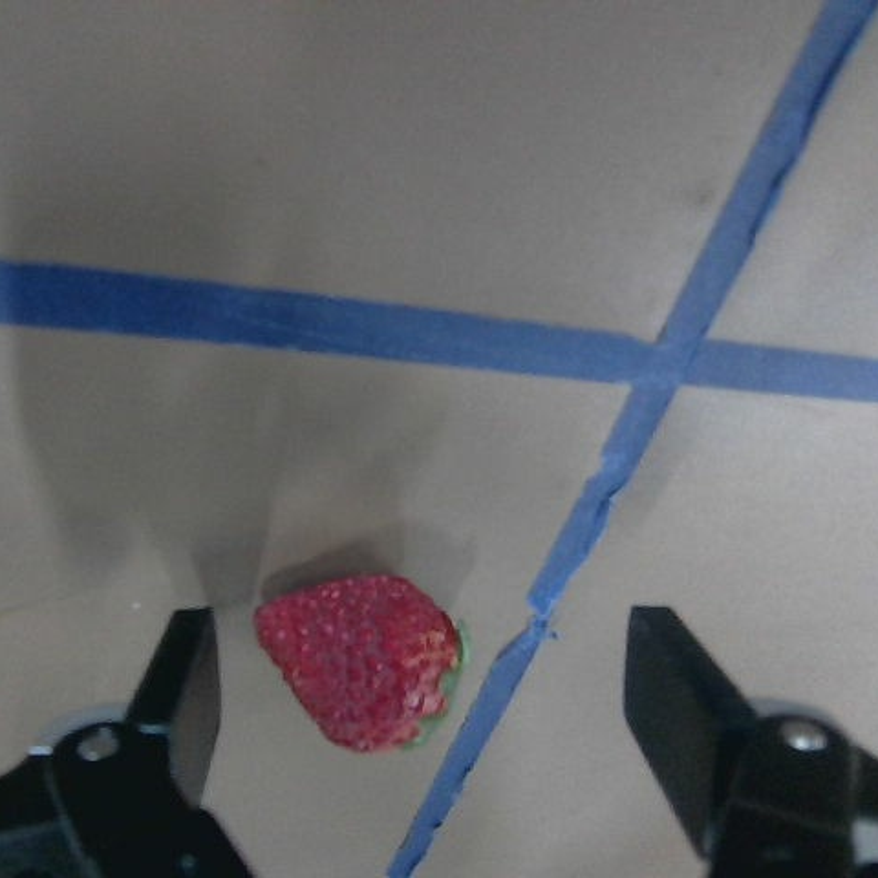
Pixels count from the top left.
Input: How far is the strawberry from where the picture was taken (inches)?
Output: 5.8
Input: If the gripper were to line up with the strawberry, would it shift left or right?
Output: left
